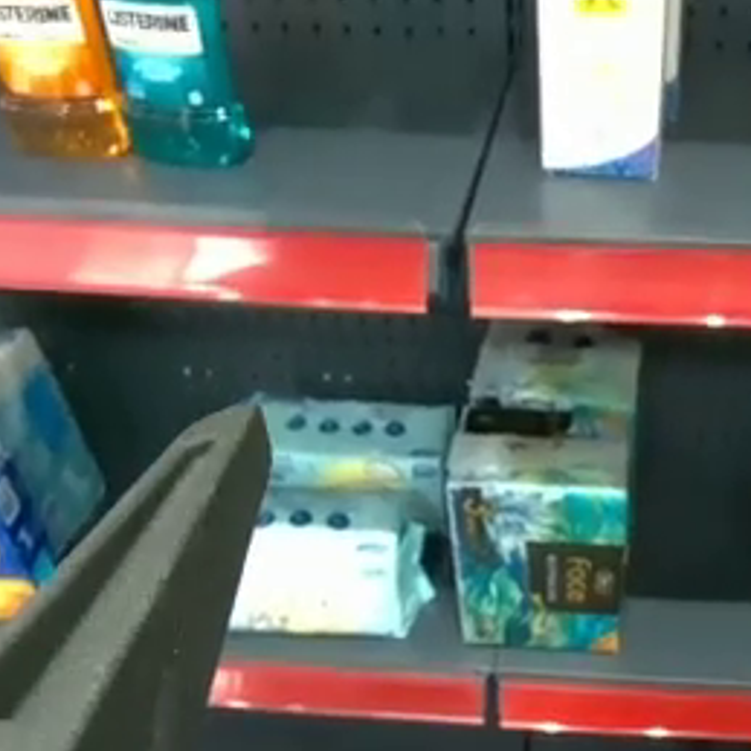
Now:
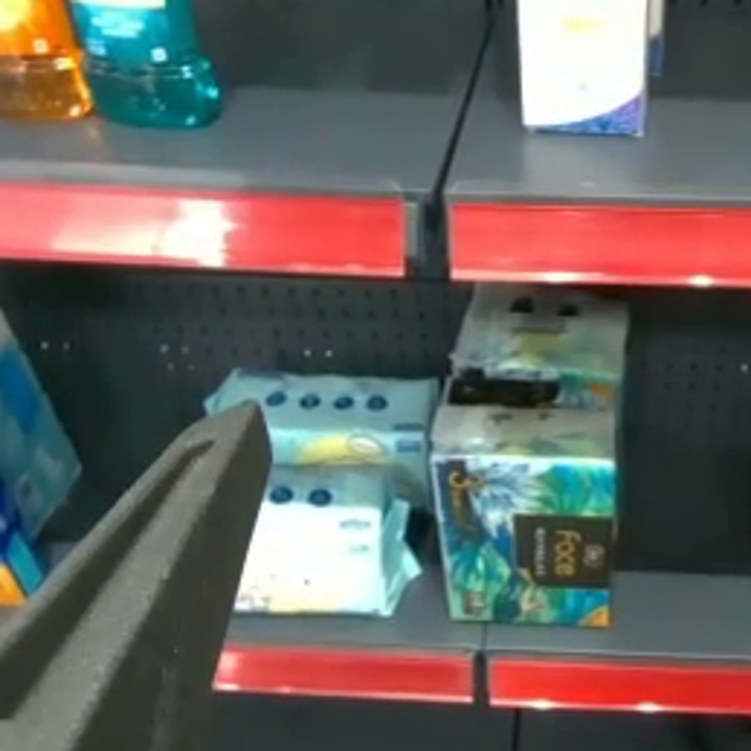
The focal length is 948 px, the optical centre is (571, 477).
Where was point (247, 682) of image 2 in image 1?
[261, 700]
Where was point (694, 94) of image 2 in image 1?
[709, 138]
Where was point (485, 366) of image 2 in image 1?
[501, 396]
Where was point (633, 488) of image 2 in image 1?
[645, 518]
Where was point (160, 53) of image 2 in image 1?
[197, 96]
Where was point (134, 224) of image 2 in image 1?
[161, 259]
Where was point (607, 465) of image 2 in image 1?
[619, 494]
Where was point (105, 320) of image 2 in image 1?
[132, 343]
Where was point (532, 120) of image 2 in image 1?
[550, 162]
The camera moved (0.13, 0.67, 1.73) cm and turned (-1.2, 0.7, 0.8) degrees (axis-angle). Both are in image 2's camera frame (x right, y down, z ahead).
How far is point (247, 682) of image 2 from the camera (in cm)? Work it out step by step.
Same point in image 1: (261, 700)
Lens distortion: small
Corrected for the turn = (261, 700) rotated by (1.2, -0.7, -0.8) degrees = (253, 684)
Shift in x = 253 - 247 = 6 px, too small to triangulate
Depth ≈ 76.4 cm
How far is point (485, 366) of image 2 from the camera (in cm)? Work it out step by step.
Same point in image 1: (501, 396)
Lens distortion: small
Corrected for the turn = (501, 396) rotated by (1.2, -0.7, -0.8) degrees = (488, 377)
Shift in y = 377 - 366 = 11 px
Pixels from centre = 377 - 477 = -100 px
Depth = (focal length · move down - pixels from centre · move ahead) / shift = (948 · 0.67 - (-100) · 1.73) / 11 = (635.16 - (-173)) / 11 = 808.16 / 11 = 73.5 cm
